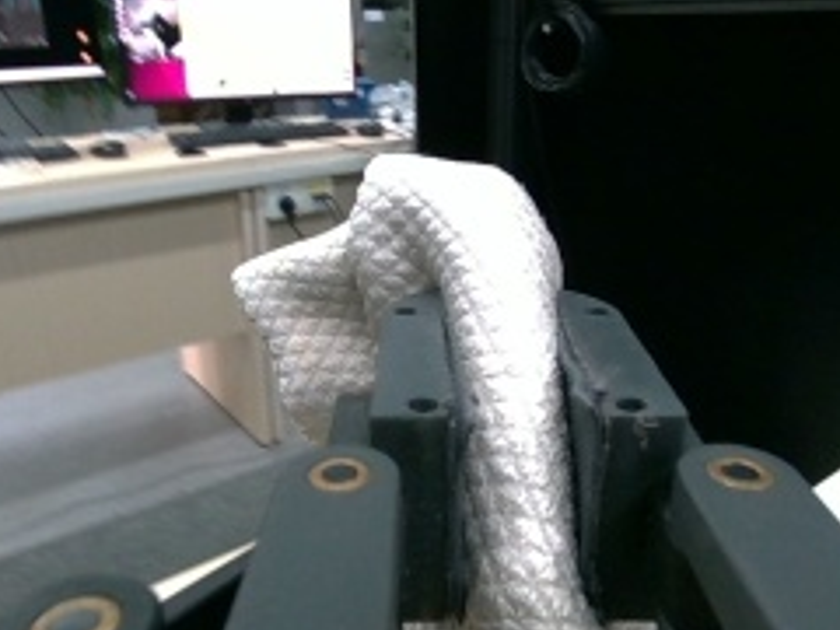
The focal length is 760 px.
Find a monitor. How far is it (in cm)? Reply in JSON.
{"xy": [232, 26], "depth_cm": 191.5}
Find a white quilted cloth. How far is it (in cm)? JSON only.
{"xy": [491, 264], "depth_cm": 10.6}
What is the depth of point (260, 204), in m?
1.721
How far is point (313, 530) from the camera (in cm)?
6.3
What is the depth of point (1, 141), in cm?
180.3
